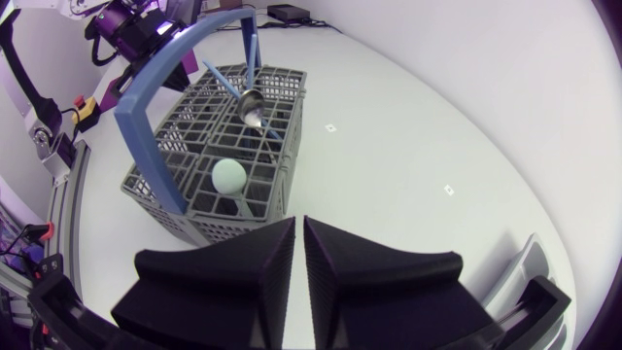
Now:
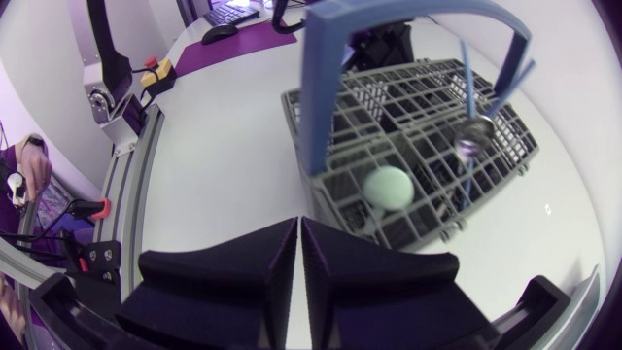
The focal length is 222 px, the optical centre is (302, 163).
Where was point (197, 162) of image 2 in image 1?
[112, 187]
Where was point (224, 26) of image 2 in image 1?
hidden
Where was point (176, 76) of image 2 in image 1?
[100, 112]
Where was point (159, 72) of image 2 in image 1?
[84, 110]
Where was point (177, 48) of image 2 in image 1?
[104, 83]
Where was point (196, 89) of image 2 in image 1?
[114, 124]
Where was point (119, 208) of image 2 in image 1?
[60, 229]
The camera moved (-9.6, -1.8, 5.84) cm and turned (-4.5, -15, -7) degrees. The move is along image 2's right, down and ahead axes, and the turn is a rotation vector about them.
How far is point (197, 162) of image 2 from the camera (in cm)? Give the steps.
Match in image 1: (112, 187)
Lens distortion: too large to triangulate
Depth by eye ≈ 30.2 cm
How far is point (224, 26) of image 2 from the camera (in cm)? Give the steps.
Match in image 1: hidden, so can't triangulate
Depth by eye ≈ 56.7 cm
